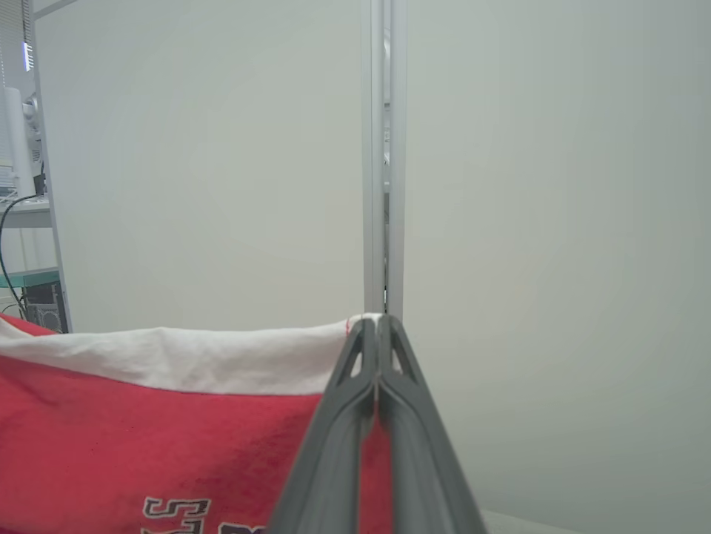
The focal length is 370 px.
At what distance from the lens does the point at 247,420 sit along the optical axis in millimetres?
136

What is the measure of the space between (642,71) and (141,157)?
3.239 feet

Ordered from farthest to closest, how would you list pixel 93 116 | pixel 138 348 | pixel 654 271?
1. pixel 93 116
2. pixel 654 271
3. pixel 138 348

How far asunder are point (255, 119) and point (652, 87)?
659 millimetres

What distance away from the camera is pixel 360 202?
0.679 meters

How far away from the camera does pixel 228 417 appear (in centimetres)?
13.9

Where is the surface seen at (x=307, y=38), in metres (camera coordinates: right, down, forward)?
(-0.086, -0.408, 0.689)

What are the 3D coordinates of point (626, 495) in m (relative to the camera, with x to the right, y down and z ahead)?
(0.435, 0.364, 0.528)

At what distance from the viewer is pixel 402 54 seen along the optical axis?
2.067 ft

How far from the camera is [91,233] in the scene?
1015 mm

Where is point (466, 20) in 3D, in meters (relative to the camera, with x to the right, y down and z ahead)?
(0.171, -0.380, 0.581)

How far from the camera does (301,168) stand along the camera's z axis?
0.722 meters

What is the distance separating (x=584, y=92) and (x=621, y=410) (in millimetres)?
477

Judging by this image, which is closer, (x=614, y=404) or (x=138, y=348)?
(x=138, y=348)

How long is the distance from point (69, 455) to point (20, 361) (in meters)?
0.067

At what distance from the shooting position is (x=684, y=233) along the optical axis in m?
0.478

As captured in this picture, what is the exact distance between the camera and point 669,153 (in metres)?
0.480

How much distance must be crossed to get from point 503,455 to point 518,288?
302mm

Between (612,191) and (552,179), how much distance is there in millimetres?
82

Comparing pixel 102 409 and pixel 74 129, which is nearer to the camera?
pixel 102 409

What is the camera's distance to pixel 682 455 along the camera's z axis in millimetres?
491

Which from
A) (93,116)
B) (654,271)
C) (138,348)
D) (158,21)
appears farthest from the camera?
(93,116)
